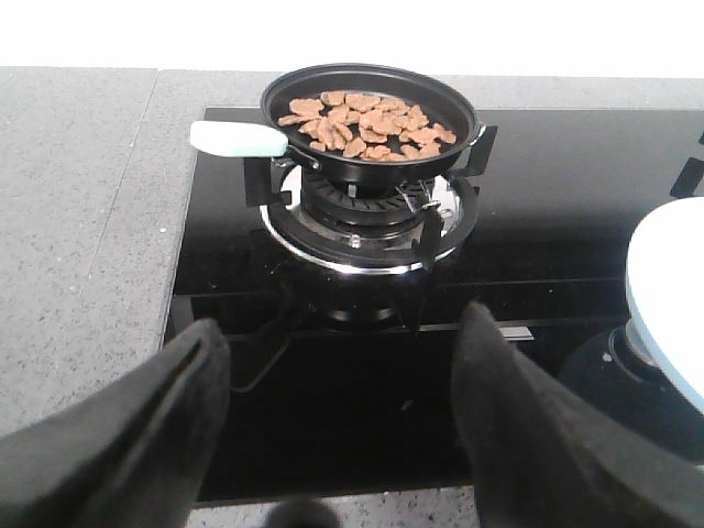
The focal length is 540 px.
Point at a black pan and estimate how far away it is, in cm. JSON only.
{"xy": [446, 107], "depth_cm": 44.7}
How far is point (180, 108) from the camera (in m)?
0.581
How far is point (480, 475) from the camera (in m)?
0.103
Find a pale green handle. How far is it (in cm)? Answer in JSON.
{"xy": [228, 140], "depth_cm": 29.9}
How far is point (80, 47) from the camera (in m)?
0.625
